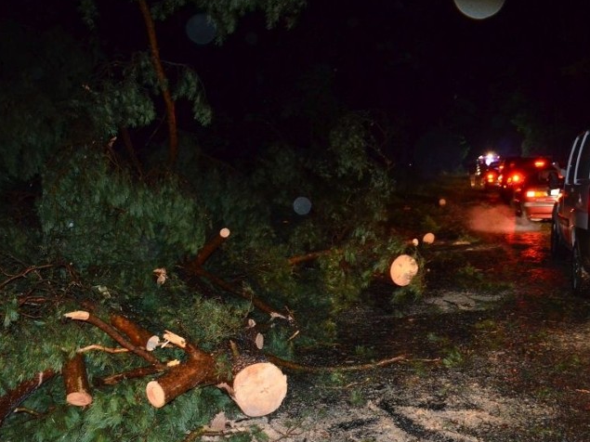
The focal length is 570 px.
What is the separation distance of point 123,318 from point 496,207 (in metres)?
15.7

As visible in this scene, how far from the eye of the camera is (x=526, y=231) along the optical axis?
1319cm

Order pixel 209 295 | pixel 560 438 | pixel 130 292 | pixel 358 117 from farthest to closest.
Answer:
1. pixel 358 117
2. pixel 209 295
3. pixel 130 292
4. pixel 560 438

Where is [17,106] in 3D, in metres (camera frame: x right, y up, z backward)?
(-3.17, 1.31, -6.43)

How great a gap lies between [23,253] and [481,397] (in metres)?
4.71

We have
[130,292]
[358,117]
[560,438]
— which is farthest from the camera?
[358,117]

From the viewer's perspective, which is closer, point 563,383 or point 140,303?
point 563,383

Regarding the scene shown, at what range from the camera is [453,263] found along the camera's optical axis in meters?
9.99

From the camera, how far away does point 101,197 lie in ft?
20.3

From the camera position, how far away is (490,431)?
13.5 feet

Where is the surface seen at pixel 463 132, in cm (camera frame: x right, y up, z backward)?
(1861, 983, -6435)

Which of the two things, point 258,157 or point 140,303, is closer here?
point 140,303

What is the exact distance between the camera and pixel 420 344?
6.06 m

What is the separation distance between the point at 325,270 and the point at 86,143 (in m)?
3.53

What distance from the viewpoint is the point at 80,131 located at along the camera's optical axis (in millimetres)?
6595

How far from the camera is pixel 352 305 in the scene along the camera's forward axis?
25.2ft

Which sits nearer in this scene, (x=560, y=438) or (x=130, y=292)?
(x=560, y=438)

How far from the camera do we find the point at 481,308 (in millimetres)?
7213

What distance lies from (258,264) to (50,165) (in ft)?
9.25

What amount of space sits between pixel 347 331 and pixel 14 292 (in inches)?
141

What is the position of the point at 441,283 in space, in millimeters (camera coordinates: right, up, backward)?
(2185, -936, -8632)

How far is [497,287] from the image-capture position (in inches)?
323

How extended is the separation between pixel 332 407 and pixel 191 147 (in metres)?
4.56
